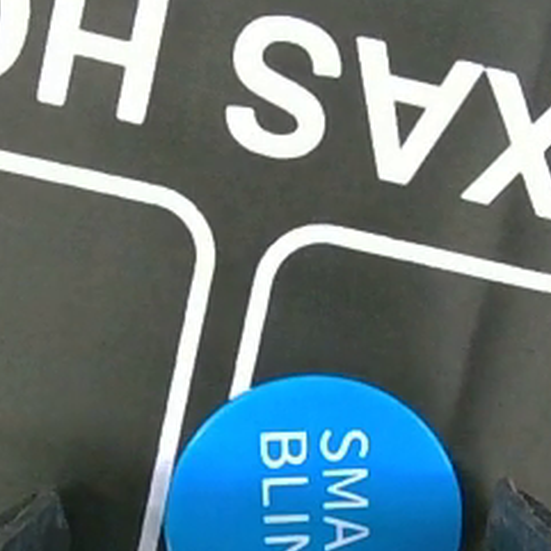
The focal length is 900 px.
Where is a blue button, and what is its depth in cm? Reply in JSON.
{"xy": [314, 517], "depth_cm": 15.1}
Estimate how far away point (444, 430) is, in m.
0.155
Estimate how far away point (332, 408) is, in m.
0.148
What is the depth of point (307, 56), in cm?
14.6
